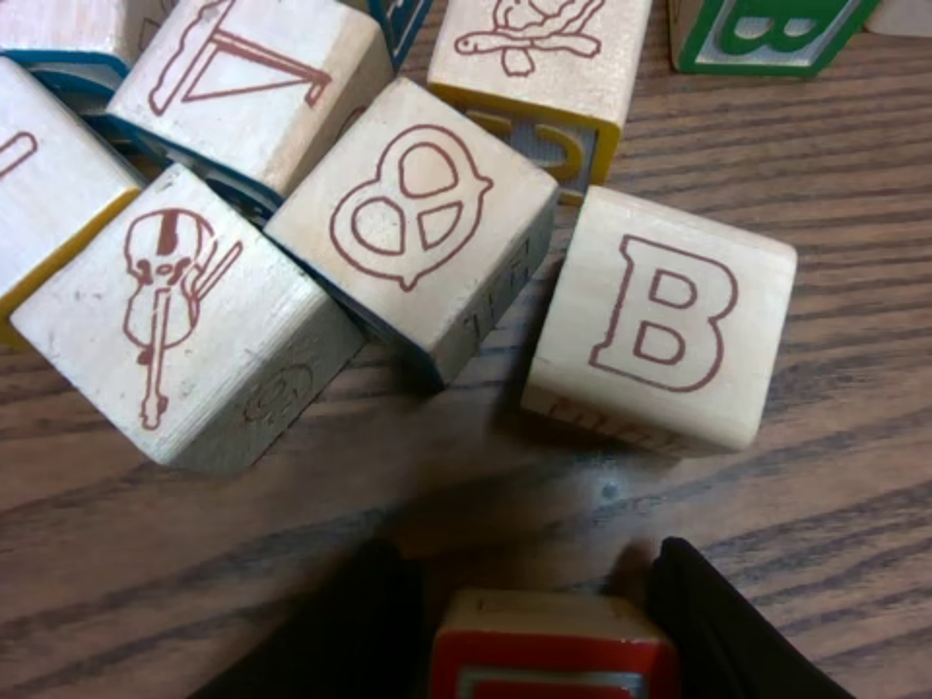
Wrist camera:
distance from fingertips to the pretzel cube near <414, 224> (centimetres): 5.3
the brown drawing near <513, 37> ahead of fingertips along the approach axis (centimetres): 3.2
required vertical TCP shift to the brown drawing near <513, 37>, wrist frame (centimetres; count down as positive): -7.3
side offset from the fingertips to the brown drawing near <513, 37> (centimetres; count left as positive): -0.1
